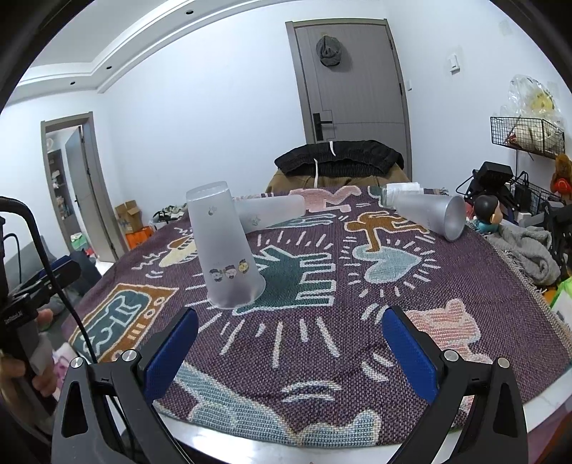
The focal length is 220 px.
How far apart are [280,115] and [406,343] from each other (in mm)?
1891

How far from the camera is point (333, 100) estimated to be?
4.805ft

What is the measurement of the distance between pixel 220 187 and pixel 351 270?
0.212 meters

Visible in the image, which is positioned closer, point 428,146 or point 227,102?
point 428,146

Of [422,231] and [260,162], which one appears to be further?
[260,162]

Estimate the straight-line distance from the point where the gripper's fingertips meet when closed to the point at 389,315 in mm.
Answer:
58

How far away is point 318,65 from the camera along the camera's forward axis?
4.368ft

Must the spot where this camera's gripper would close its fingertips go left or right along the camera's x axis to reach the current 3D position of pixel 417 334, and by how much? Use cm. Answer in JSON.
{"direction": "right", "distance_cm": 5.3}

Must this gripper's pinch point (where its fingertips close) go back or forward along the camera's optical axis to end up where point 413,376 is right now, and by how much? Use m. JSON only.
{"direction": "back", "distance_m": 0.062}

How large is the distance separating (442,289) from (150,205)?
2724 millimetres

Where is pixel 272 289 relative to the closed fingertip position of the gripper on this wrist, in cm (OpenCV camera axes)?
(-2.5, 2.4, 17.1)

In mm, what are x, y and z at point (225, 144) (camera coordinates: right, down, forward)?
(-573, -913, 1771)

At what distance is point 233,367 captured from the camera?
0.623ft

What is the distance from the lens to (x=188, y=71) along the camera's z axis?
4.740 feet

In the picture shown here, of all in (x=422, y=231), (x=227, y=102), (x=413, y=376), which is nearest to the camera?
(x=413, y=376)

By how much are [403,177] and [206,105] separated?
1.823 meters

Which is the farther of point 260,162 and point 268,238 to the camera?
point 260,162

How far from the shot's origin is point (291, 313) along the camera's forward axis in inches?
9.80

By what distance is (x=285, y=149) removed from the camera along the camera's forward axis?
172.9cm

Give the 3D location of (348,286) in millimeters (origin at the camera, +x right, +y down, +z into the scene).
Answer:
(77, 54, 279)

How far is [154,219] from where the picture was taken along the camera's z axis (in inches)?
76.51

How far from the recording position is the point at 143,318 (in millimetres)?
267

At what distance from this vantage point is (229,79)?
58.09 inches

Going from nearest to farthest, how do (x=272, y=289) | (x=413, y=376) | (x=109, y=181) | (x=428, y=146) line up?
(x=413, y=376), (x=272, y=289), (x=428, y=146), (x=109, y=181)

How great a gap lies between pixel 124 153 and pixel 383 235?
283.5cm

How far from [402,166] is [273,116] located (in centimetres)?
130.4

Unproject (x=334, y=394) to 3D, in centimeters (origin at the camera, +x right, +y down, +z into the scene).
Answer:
(3.8, 12.6, 15.2)
